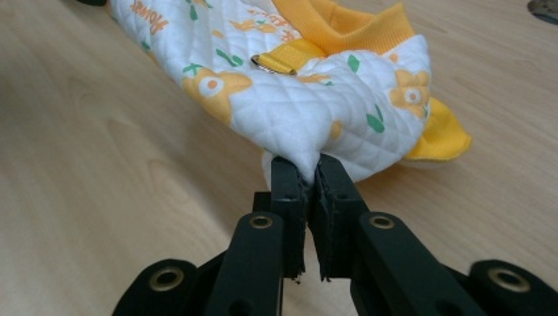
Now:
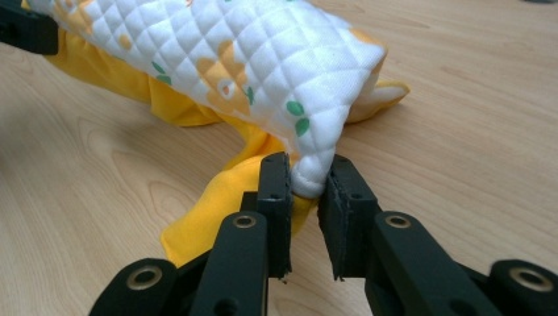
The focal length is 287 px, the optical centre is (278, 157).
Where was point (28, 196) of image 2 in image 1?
[12, 160]
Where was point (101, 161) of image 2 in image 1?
[96, 130]
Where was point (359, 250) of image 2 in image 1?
on the gripper
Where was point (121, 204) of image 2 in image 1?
[118, 180]
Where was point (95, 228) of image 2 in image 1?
[89, 203]
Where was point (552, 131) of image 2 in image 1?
[548, 156]
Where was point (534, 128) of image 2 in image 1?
[534, 151]
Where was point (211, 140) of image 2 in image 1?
[216, 122]
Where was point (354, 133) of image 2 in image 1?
hidden
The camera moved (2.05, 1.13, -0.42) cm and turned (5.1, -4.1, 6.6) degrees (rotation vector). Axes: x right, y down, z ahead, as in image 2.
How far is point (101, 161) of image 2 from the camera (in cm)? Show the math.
In image 1: (96, 130)
Lens distortion: small
With the camera's turn undone = (96, 130) rotated by (-5.1, 4.1, -6.6) degrees = (123, 175)
Disparity in x = 123 − 101 = 22 px
Pixels from centre = 123 − 278 = -155 px
Depth = (focal length × move right − pixels from centre × move ahead) / disparity = (287 × 2.05 − (-155) × (-0.42)) / 22 = (588.35 − 65.1) / 22 = 523.25 / 22 = 23.8 cm
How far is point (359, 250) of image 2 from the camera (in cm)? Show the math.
In image 1: it moves with the camera, so can't triangulate
Depth by eye ≈ 7.7 cm
